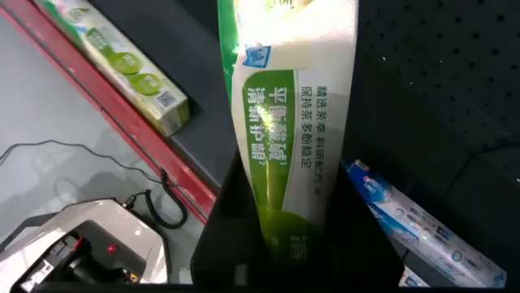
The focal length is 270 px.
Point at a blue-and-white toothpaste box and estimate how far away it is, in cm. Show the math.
Location: (409, 224)
Endpoints: (409, 248), (432, 217)
Size in the image = sqrt((432 - 409)^2 + (248 - 217)^2) = 39 px
Real size ≈ 4.2 cm
Distance = focal length * real size / size in the image = 270 * 4.2 / 39 = 29.1 cm
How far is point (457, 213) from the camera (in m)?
0.346
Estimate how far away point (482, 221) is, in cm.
34.8
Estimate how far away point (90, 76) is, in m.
0.341
